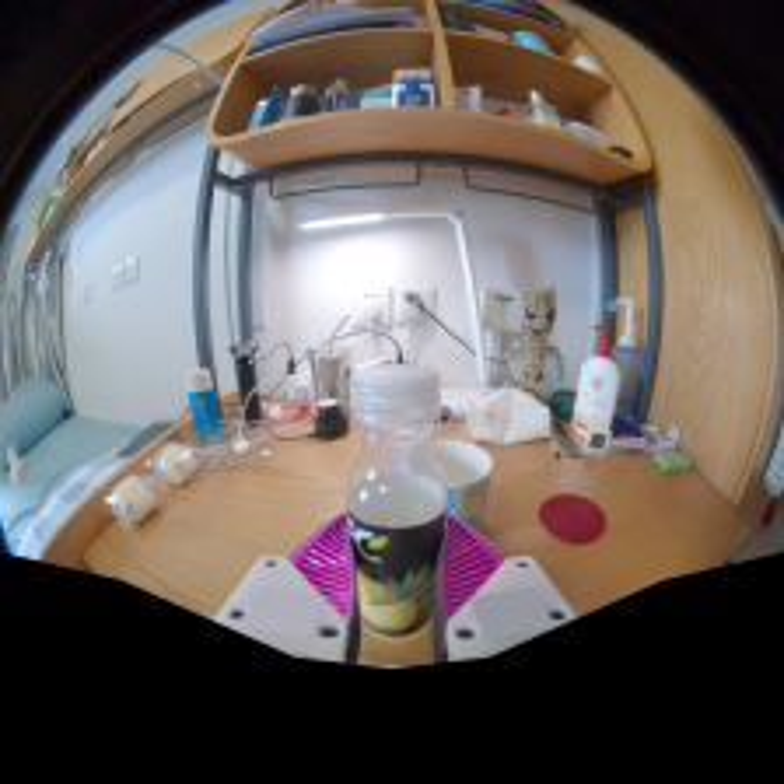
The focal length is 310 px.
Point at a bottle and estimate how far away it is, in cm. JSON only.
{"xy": [397, 516], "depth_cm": 10.2}
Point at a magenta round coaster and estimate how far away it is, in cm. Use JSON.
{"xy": [568, 519], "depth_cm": 27.5}
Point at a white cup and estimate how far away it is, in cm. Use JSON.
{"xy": [467, 470], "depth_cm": 29.8}
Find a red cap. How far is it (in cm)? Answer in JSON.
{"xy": [603, 348], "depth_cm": 41.2}
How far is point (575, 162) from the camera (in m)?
0.346
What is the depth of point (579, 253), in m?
0.574
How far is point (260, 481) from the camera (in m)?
0.364
